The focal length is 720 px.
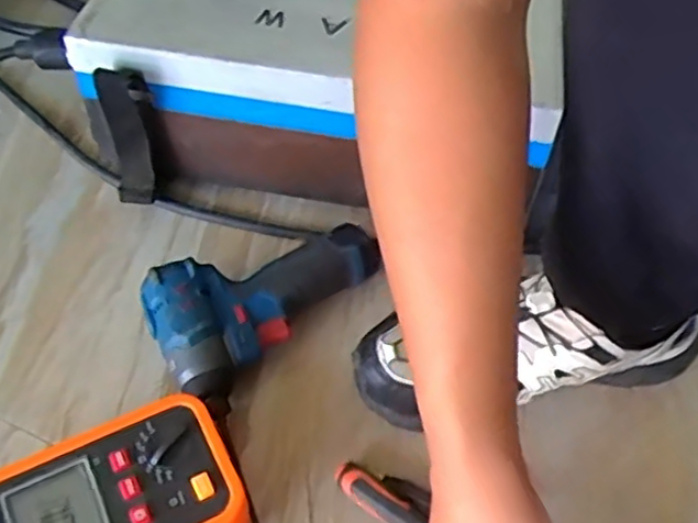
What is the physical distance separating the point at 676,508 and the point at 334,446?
9.98 inches

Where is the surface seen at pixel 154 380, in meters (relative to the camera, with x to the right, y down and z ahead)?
(-0.153, 0.094, 0.570)

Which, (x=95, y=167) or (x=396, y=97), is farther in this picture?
(x=95, y=167)

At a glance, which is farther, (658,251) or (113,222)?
(113,222)

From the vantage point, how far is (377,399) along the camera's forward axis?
531mm

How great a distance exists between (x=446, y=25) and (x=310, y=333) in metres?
0.354

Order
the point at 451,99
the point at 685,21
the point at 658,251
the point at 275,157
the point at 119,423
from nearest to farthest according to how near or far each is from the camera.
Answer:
1. the point at 685,21
2. the point at 451,99
3. the point at 658,251
4. the point at 119,423
5. the point at 275,157

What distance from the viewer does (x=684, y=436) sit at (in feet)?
1.835

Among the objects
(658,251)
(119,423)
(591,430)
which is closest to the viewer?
(658,251)

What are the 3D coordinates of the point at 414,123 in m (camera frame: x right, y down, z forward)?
(0.028, -0.059, 0.308)

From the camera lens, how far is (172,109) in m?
0.617

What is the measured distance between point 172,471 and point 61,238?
291 mm

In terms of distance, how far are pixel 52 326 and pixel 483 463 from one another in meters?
0.403

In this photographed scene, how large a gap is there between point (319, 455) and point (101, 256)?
0.270 m

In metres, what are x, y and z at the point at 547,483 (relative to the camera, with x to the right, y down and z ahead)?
(0.146, 0.163, 0.529)

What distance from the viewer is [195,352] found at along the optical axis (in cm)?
52.8

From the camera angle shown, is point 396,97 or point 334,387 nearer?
point 396,97

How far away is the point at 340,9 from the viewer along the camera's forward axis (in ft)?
1.999

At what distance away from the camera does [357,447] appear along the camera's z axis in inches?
21.27

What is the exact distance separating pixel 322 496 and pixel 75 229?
0.338 meters

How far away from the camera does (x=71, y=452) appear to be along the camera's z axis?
46.8 centimetres

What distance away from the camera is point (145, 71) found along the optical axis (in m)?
0.583

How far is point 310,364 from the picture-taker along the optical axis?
59.1 cm
